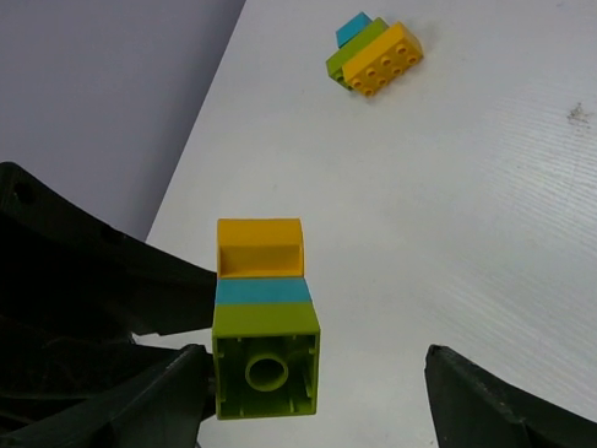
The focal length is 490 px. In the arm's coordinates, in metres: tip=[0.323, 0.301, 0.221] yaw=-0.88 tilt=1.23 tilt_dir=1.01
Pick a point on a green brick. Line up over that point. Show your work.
Green brick: pixel (265, 344)
Where the gripper would land: (546, 383)
Error right in the image ~ -0.010 m
Error up in the image ~ 0.003 m
Image right, in the arm's axes = (cos(yaw), sin(yaw)) = (cos(-0.88), sin(-0.88)) = (0.637, -0.771)
Image up, in the arm's axes = (-sin(yaw), cos(yaw)) = (0.771, 0.637)
Move = error right * image right + error up * image up = -0.010 * (0.637, -0.771) + 0.003 * (0.771, 0.637) = (-0.004, 0.010) m
Goal = tip + move = (0.323, 0.301) + (-0.004, 0.010) = (0.319, 0.311) m
Length of the move = sqrt((-0.004)**2 + 0.010**2) = 0.011 m
Lined up before the move (within 0.02 m)? 0.011 < 0.02, so yes
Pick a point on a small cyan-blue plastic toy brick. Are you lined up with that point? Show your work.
Small cyan-blue plastic toy brick: pixel (258, 290)
Where the gripper would land: (546, 383)
Error right in the image ~ -0.022 m
Error up in the image ~ 0.023 m
Image right, in the arm's axes = (cos(yaw), sin(yaw)) = (cos(-0.88), sin(-0.88)) = (0.637, -0.771)
Image up, in the arm's axes = (-sin(yaw), cos(yaw)) = (0.771, 0.637)
Move = error right * image right + error up * image up = -0.022 * (0.637, -0.771) + 0.023 * (0.771, 0.637) = (0.004, 0.032) m
Goal = tip + move = (0.323, 0.301) + (0.004, 0.032) = (0.327, 0.333) m
Length of the move = sqrt(0.004**2 + 0.032**2) = 0.032 m
Lined up (within 0.02 m)? 0.032 >= 0.02, so no
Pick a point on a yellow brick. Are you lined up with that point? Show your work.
Yellow brick: pixel (387, 57)
Where the gripper would land: (546, 383)
Error right in the image ~ -0.085 m
Error up in the image ~ 0.272 m
Image right, in the arm's axes = (cos(yaw), sin(yaw)) = (cos(-0.88), sin(-0.88)) = (0.637, -0.771)
Image up, in the arm's axes = (-sin(yaw), cos(yaw)) = (0.771, 0.637)
Move = error right * image right + error up * image up = -0.085 * (0.637, -0.771) + 0.272 * (0.771, 0.637) = (0.156, 0.239) m
Goal = tip + move = (0.323, 0.301) + (0.156, 0.239) = (0.479, 0.540) m
Length of the move = sqrt(0.156**2 + 0.239**2) = 0.285 m
Lined up (within 0.02 m)? 0.285 >= 0.02, so no
